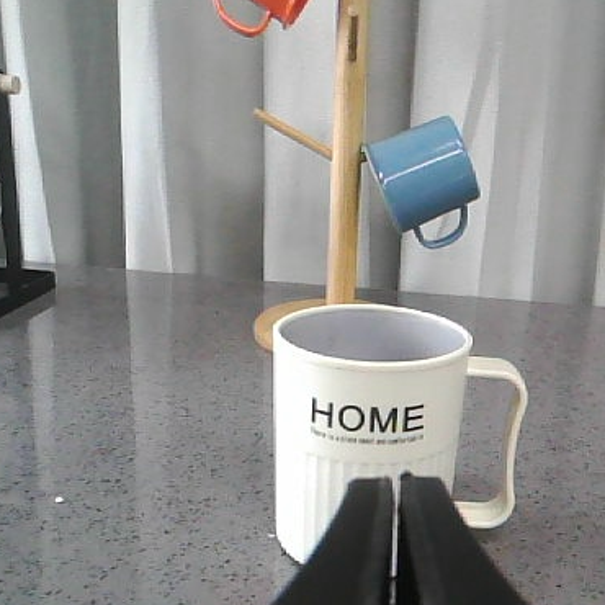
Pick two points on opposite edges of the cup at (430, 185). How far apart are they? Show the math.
Real size ≈ 6.8 cm
Opposite edges: (385, 203), (473, 169)
Apparent size = √((473 − 385)² + (203 − 169)²) = 94 px
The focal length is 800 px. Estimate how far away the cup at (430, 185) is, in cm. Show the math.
Depth = focal length × real size ÷ apparent size = 800 × 6.8 ÷ 94 = 57.9 cm
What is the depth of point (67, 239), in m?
0.799
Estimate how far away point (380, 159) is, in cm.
56.0
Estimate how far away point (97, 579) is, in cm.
32.3
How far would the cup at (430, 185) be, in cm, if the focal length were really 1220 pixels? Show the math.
Depth = focal length × real size ÷ apparent size = 1220 × 6.8 ÷ 94 = 88.3 cm
